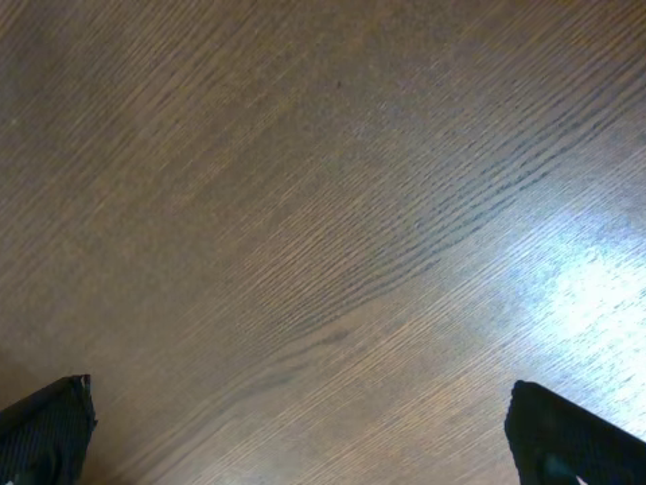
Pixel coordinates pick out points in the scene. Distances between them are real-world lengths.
distance from the point at x=621, y=345 to the point at x=43, y=454 is roughly 12.7 in
A straight line from the point at x=120, y=303 to the point at x=51, y=229 would be 2.6 in long.
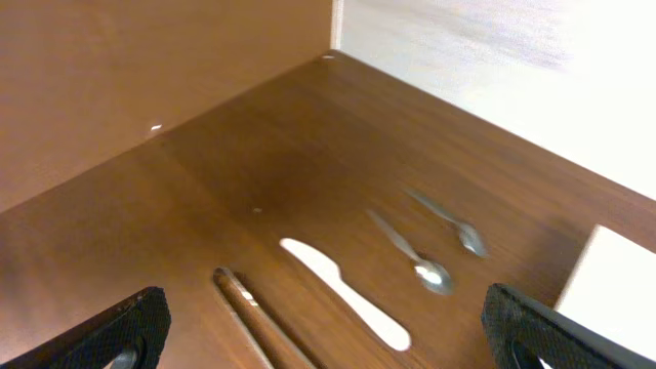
distance from the point at x=185, y=19 to the point at x=631, y=134 is roughly 24.7 in
A straight line from the point at x=416, y=99 to the point at x=369, y=216 would be 11.0 in long.
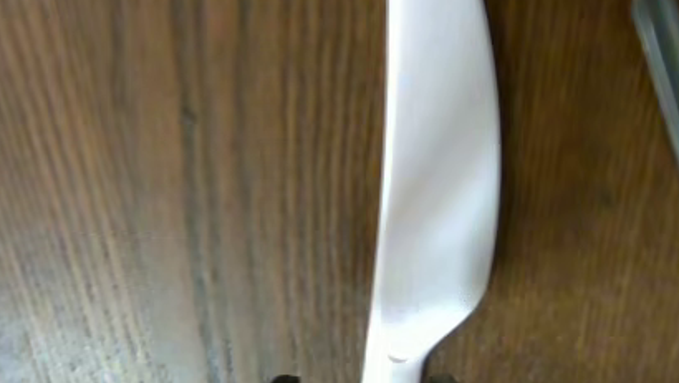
distance from the point at x=414, y=227 to the point at x=345, y=87 is roughly 1.2 in
A straight line from the point at x=254, y=367 to the point at x=88, y=231 would be 1.7 in long.
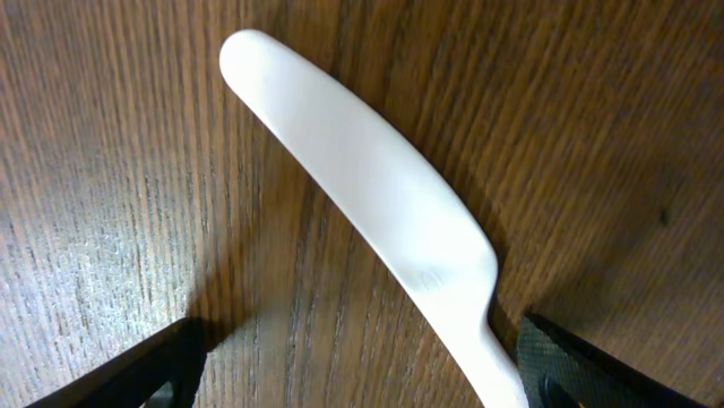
distance from the point at x=119, y=152 to the point at x=212, y=387 is roughly 2.8 in
A straight line from the point at x=612, y=33 to the point at x=551, y=103 would be 0.6 in long.
